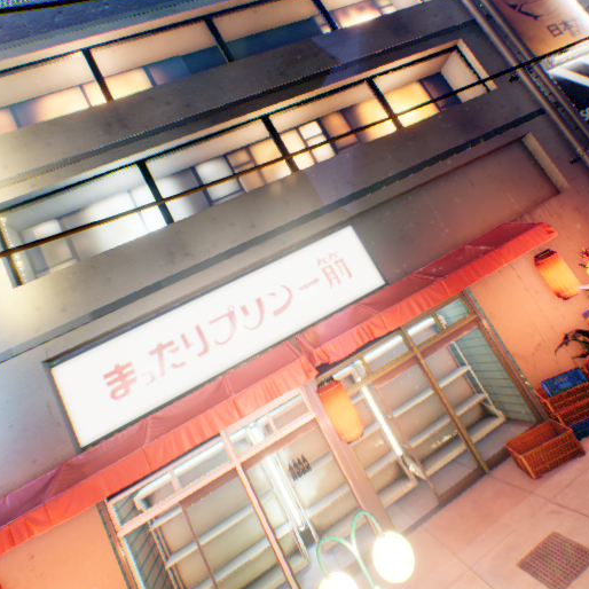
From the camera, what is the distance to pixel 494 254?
21.4 feet

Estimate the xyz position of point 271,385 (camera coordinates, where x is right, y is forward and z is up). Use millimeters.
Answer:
(-344, 5609, -1337)

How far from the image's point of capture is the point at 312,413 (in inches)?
263

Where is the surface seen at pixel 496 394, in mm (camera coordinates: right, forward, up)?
(4534, 8306, -2208)

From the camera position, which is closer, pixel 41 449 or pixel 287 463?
pixel 41 449

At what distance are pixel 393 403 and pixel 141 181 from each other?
24.9 feet

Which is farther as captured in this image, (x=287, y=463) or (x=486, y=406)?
(x=486, y=406)

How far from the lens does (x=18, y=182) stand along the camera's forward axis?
6.73m

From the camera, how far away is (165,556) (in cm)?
741

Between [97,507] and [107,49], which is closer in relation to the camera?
[97,507]

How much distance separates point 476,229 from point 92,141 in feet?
27.0

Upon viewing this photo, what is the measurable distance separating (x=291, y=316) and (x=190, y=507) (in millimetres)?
4359

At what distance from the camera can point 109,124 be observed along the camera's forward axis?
719 centimetres

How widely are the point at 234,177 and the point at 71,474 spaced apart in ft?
16.5

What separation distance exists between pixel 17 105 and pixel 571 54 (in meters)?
13.6

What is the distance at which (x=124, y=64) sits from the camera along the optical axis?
8.46 m

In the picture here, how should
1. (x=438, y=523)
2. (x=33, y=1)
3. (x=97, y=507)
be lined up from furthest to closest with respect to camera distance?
(x=33, y=1)
(x=438, y=523)
(x=97, y=507)

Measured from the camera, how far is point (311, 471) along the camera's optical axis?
7.64m

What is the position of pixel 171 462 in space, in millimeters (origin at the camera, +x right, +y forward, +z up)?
(-2013, 6284, -2723)

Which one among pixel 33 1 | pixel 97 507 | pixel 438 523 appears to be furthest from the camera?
pixel 33 1

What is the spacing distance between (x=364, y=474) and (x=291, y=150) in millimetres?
7084

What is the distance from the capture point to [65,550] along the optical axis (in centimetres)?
573

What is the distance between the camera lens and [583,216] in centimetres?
814
